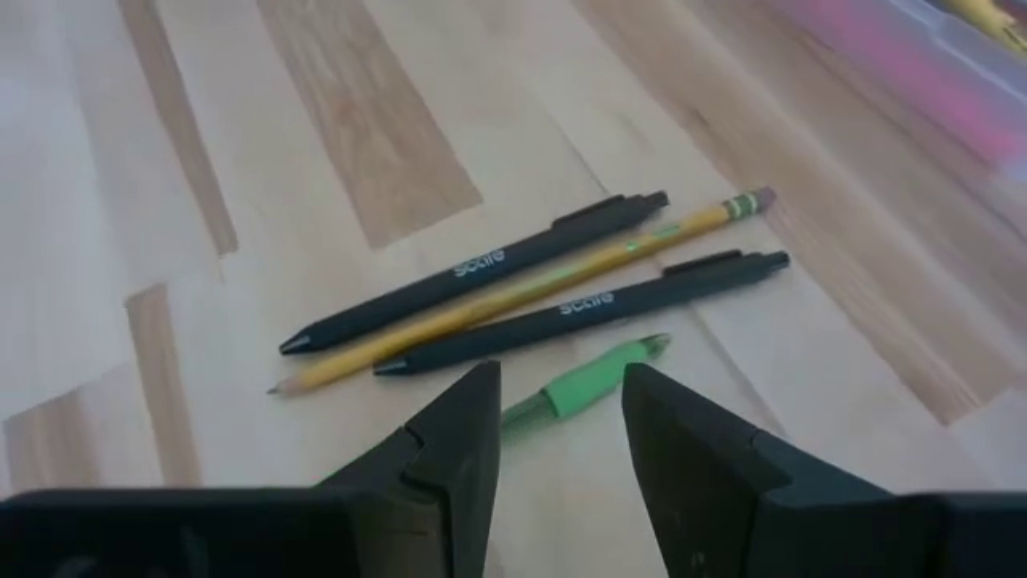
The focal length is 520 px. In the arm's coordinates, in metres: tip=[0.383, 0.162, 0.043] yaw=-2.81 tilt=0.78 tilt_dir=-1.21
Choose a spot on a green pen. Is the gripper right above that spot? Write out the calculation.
Green pen: at (586, 382)
Spot straight below the gripper: (553, 430)
Gap right in the image ≈ 0.010 m
Gap up in the image ≈ 0.014 m
Image right, in the arm's axes = (cos(yaw), sin(yaw)) = (cos(-2.81), sin(-2.81)) = (-0.946, -0.326)
Image up, in the arm's axes = (-sin(yaw), cos(yaw)) = (0.326, -0.946)
Move = gap right × image right + gap up × image up = 0.010 × (-0.946, -0.326) + 0.014 × (0.326, -0.946) = (-0.005, -0.017) m
Goal = tip + move = (0.383, 0.162) + (-0.005, -0.017) = (0.378, 0.145) m
Distance to move = √((-0.005)² + (-0.017)²) = 0.018 m
Lined up (within 0.02 m)? 0.018 < 0.02, so yes
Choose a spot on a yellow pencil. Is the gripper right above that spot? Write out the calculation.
Yellow pencil: at (514, 294)
Spot straight below the gripper: (553, 430)
Gap right in the image ≈ -0.013 m
Gap up in the image ≈ 0.045 m
Image right, in the arm's axes = (cos(yaw), sin(yaw)) = (cos(-2.81), sin(-2.81)) = (-0.946, -0.326)
Image up, in the arm's axes = (-sin(yaw), cos(yaw)) = (0.326, -0.946)
Move = gap right × image right + gap up × image up = -0.013 × (-0.946, -0.326) + 0.045 × (0.326, -0.946) = (0.027, -0.038) m
Goal = tip + move = (0.383, 0.162) + (0.027, -0.038) = (0.410, 0.124) m
Distance to move = √(0.027² + (-0.038)²) = 0.047 m
Lined up (within 0.02 m)? 0.047 ≥ 0.02, so no
